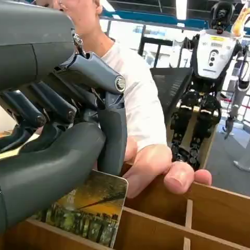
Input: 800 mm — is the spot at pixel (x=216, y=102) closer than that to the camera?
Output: no
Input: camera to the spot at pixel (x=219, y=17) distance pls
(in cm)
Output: 182.1 cm or so.
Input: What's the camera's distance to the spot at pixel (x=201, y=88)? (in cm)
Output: 192.8 cm, roughly.
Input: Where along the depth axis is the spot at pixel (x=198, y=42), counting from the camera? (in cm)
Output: About 178.9 cm.
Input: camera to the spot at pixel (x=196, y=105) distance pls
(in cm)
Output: Close to 196.1 cm.
